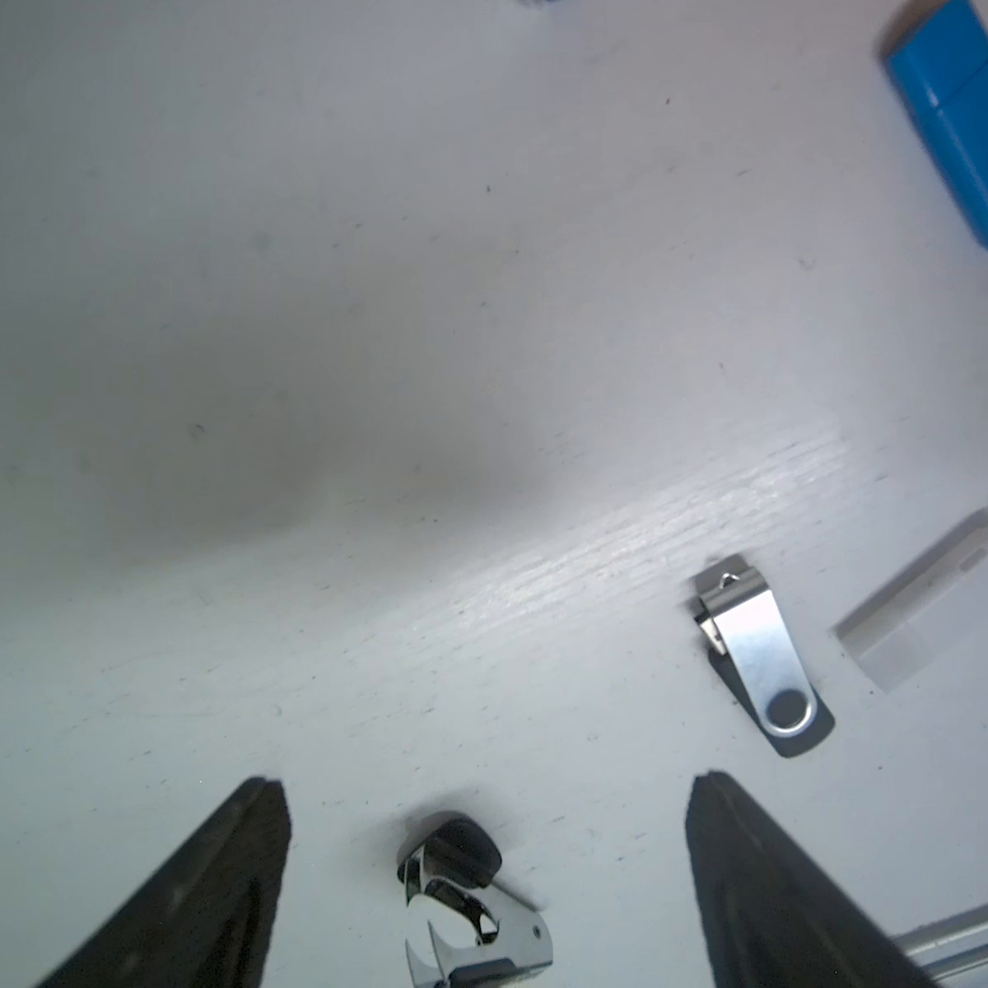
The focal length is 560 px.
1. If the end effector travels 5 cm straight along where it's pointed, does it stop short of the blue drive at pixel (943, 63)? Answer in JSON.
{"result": true}
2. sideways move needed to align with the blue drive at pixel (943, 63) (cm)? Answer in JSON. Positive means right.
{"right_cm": 9.3}
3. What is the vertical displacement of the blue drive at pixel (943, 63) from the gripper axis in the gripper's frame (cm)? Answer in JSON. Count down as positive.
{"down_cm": -11.0}
